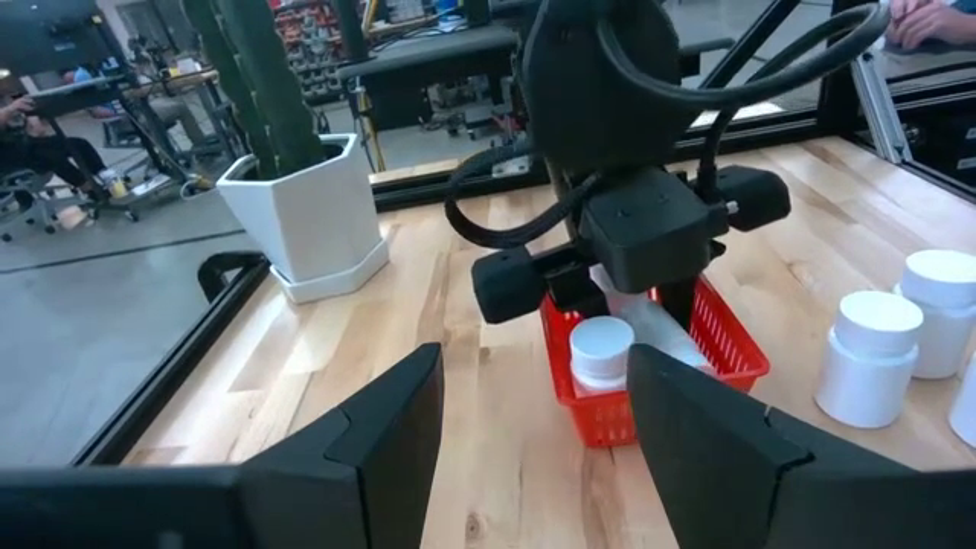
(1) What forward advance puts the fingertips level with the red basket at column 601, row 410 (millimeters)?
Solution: ~138 mm
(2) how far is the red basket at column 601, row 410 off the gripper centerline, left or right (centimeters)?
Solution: 5.1 cm right
